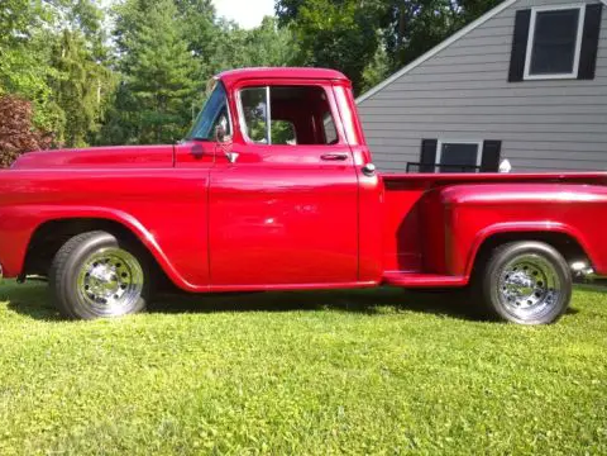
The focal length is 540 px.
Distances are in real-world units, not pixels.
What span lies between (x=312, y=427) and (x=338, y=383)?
48 centimetres

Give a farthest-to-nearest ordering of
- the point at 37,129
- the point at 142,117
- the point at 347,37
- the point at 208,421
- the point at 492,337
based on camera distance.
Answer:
the point at 142,117 > the point at 347,37 > the point at 37,129 > the point at 492,337 > the point at 208,421

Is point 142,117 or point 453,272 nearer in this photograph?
point 453,272

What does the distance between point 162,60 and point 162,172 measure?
130 ft

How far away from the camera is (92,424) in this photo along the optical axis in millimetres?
2450

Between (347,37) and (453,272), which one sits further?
(347,37)

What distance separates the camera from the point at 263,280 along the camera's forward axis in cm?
429

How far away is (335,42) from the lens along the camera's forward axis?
20.0 meters

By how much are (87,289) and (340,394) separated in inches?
89.0

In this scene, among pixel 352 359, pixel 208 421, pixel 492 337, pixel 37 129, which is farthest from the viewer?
pixel 37 129

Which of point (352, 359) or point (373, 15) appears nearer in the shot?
point (352, 359)

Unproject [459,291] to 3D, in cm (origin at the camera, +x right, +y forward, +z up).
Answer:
(145, 517, -60)

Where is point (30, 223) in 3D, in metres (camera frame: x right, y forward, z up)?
(-2.01, 3.91, 0.03)

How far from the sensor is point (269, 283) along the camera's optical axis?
170 inches

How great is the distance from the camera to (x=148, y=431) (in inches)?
95.3

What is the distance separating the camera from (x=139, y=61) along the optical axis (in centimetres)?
4083

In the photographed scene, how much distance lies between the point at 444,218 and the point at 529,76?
8805mm

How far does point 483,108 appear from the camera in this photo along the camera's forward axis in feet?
41.2

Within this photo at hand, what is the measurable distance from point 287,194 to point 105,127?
39.4m

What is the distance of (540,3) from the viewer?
459 inches

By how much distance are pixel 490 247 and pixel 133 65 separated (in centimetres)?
4498

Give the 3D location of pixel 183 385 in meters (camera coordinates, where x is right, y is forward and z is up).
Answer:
(-0.64, 2.87, -0.84)

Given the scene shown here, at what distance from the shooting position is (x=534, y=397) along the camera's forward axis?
9.76ft
